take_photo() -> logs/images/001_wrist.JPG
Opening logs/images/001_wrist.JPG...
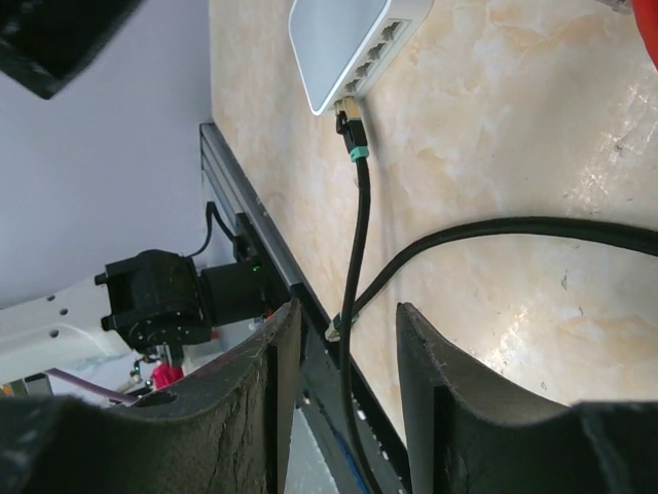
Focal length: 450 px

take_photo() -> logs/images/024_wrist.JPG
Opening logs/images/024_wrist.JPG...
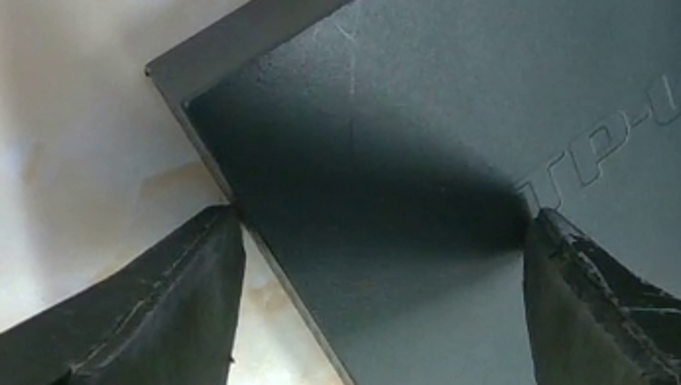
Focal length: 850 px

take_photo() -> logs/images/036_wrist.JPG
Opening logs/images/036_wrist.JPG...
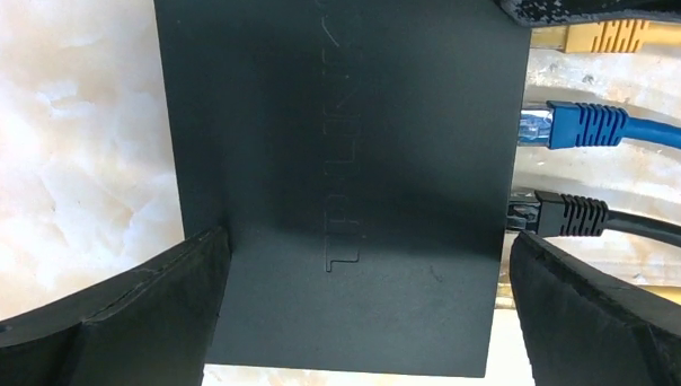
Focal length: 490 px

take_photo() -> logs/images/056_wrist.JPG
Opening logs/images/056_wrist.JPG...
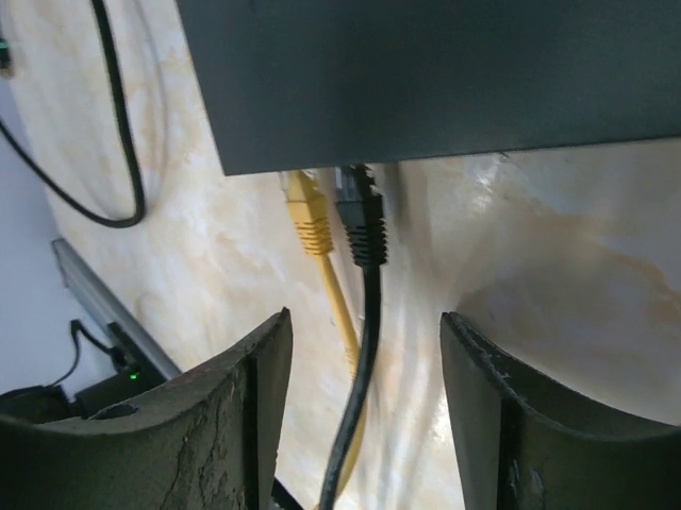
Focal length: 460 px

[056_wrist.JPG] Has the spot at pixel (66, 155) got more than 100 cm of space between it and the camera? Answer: no
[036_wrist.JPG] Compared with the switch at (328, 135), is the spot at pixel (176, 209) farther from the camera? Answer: yes
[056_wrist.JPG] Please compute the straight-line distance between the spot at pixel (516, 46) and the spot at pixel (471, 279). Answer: approximately 7.3 cm
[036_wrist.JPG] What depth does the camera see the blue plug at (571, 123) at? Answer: approximately 13.9 cm
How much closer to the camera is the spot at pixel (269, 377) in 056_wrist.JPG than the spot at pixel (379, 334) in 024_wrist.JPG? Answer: 3.1 cm
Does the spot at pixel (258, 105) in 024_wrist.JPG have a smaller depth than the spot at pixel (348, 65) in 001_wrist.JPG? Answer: yes
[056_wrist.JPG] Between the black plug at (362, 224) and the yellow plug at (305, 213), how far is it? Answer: approximately 3.0 cm
